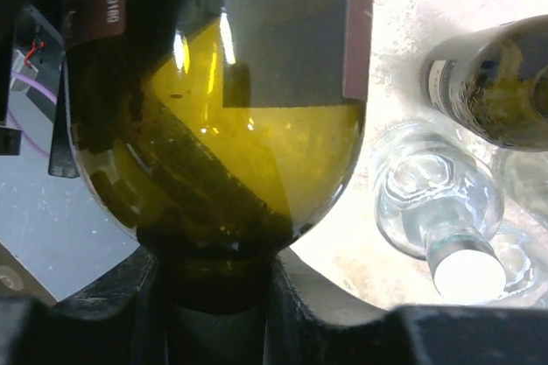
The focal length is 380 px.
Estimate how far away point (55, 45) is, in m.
0.495
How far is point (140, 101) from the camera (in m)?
0.080
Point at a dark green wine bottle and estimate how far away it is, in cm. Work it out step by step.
Location: (502, 80)
Edge pixels: (502, 25), (502, 146)
Size in pixels = 146 - 25 = 121 px
Physical size: about 6.7 cm
Depth = focal length * physical size / size in pixels = 380 * 6.7 / 121 = 21.0 cm
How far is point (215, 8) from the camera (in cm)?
7.3
